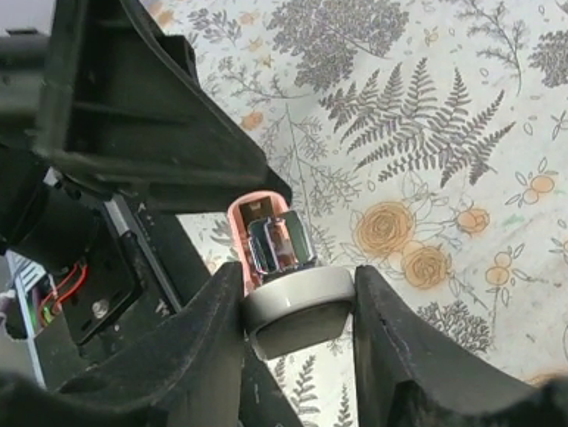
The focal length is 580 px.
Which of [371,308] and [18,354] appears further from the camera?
[18,354]

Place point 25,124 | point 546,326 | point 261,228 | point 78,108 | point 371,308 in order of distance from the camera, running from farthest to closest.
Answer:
point 546,326, point 25,124, point 78,108, point 261,228, point 371,308

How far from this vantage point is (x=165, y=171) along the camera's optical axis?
0.231 metres

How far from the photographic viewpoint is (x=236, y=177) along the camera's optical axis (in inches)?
9.07

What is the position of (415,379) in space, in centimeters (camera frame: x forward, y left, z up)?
(7.6, -1.7, -2.2)

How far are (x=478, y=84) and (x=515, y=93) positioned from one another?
0.028 metres

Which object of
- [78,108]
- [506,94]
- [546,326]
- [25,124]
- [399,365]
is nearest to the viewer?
[399,365]

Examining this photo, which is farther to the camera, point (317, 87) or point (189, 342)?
point (317, 87)

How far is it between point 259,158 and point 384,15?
290mm

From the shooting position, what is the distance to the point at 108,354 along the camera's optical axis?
442 mm

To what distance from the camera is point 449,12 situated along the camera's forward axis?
430 millimetres

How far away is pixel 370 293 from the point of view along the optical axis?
119 millimetres

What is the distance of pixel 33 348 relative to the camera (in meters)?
0.494

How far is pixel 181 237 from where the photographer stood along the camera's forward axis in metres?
0.471

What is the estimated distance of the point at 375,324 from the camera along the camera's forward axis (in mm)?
103

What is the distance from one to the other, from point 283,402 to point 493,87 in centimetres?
24.4

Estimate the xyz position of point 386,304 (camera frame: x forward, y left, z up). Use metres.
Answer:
(0.111, -0.020, -0.017)

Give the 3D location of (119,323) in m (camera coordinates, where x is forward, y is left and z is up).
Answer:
(0.454, 0.128, -0.085)

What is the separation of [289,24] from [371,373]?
490 mm

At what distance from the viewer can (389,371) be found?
0.260 feet

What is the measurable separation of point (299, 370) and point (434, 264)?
10.4 centimetres

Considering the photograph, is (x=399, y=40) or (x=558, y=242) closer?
(x=558, y=242)

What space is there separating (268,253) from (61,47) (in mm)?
148
